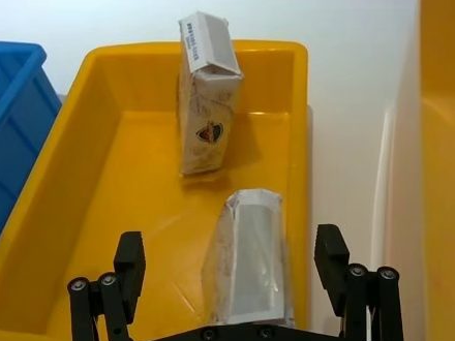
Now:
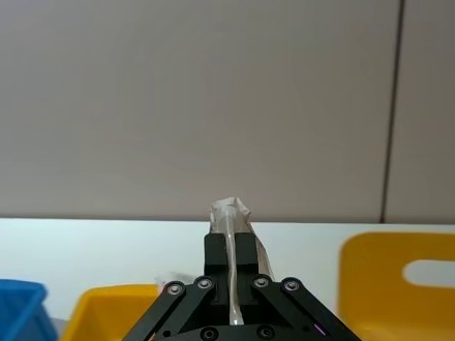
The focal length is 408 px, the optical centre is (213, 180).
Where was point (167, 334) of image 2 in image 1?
on the gripper
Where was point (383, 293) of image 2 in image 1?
[451, 57]
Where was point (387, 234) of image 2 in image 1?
out of view
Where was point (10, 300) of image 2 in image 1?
[4, 64]
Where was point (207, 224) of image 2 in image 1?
out of view
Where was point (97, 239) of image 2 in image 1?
[100, 14]
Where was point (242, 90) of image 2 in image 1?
out of view
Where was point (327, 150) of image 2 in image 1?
out of view
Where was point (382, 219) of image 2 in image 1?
out of view
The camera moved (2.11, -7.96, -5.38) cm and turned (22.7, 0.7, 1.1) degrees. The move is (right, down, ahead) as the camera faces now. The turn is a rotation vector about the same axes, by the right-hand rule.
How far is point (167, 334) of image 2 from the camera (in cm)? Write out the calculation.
Same point in image 1: it moves with the camera, so can't triangulate
Depth ~ 13.0 cm
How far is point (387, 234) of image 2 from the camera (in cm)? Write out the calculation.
Same point in image 1: out of view, so can't triangulate
Depth ~ 35.5 cm
